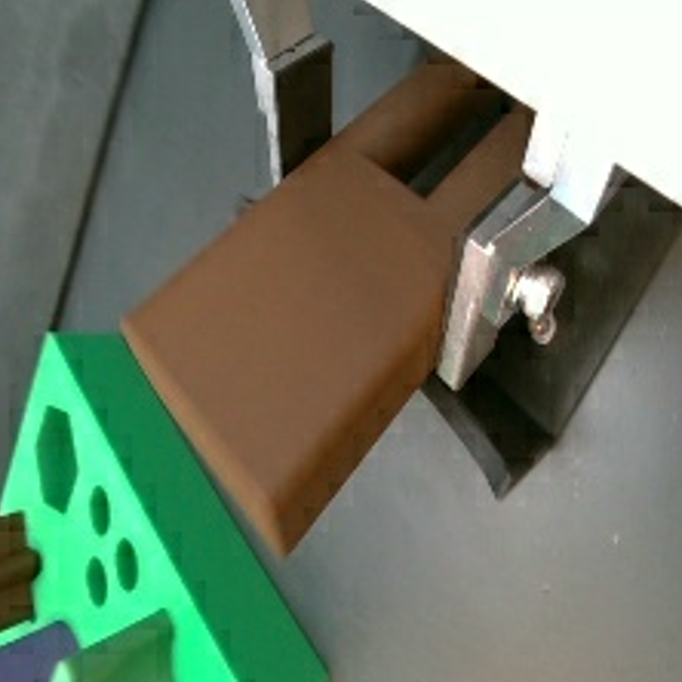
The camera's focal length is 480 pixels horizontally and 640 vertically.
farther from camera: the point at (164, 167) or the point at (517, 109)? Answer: the point at (164, 167)
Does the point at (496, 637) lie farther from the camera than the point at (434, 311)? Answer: yes
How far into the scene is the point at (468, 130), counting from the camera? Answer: about 20.2 cm
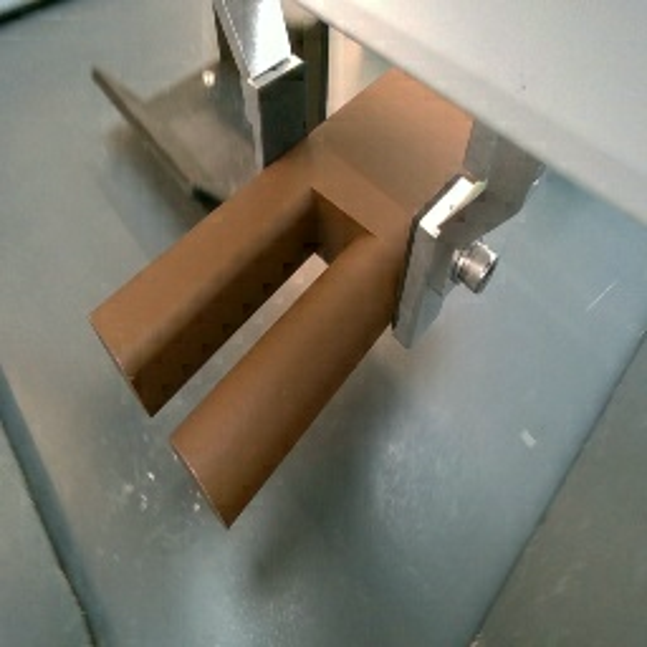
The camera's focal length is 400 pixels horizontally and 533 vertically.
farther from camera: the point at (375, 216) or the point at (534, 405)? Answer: the point at (534, 405)
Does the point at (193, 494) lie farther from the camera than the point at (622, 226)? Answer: no
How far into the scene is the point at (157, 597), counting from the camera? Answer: about 16.1 cm
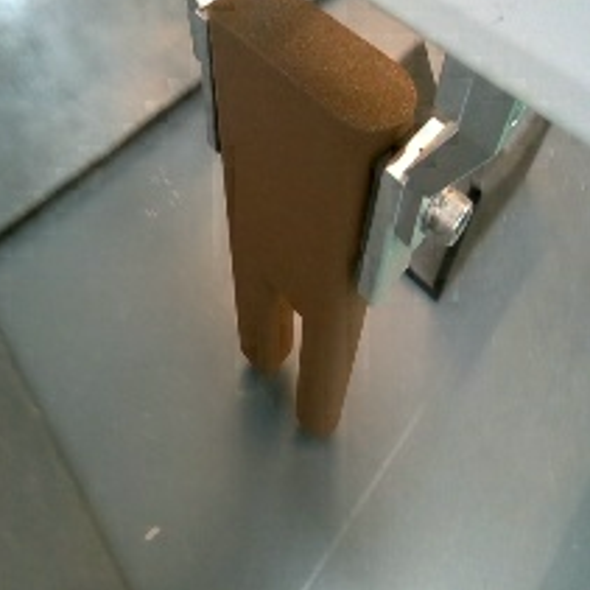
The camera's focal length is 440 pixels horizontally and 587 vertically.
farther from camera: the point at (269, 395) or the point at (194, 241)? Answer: the point at (194, 241)
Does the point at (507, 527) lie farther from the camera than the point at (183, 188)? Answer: no
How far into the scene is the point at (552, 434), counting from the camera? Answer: about 24.5 cm
